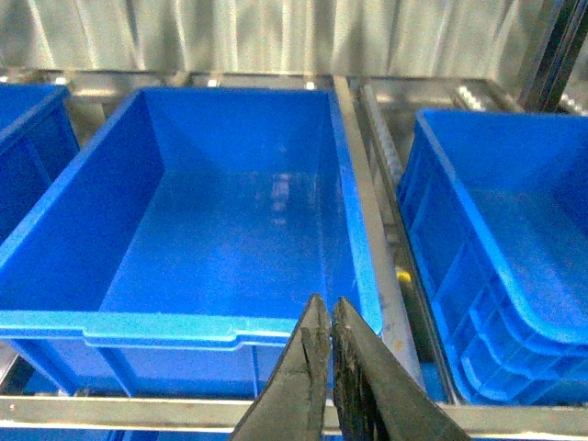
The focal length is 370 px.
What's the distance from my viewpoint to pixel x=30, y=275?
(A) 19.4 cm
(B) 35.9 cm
B
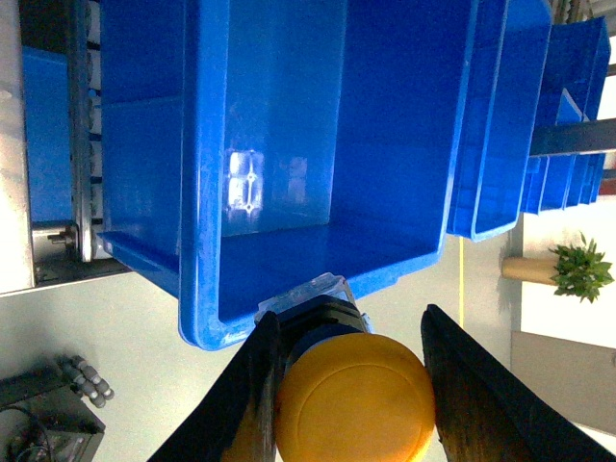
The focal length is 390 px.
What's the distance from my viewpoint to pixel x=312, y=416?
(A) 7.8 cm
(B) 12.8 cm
A
